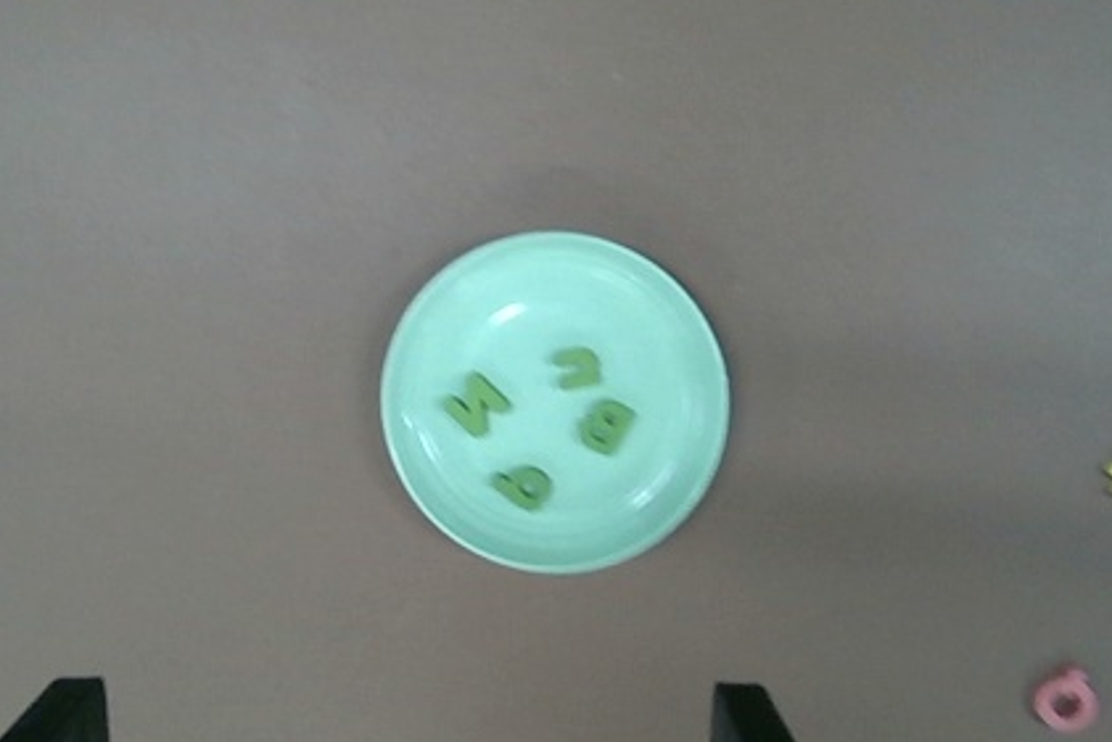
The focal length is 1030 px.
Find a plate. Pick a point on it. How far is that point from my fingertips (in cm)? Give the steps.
Where the fingertips would meet: pixel (409, 741), depth ≈ 16.4 cm
Plate: pixel (556, 381), depth ≈ 61.3 cm
Ahead = object depth - fingertip depth = 61.3 - 16.4 = 44.9 cm
Right of the fingertips ≈ 6.0 cm
Down from the fingertips ≈ -4.6 cm
Total distance = √(ahead² + right² + down²) = √(44.9² + 6.0² + (-4.6)²) = 45.5 cm
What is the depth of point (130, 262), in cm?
63.3
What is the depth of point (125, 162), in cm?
62.6
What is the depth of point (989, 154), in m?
0.583
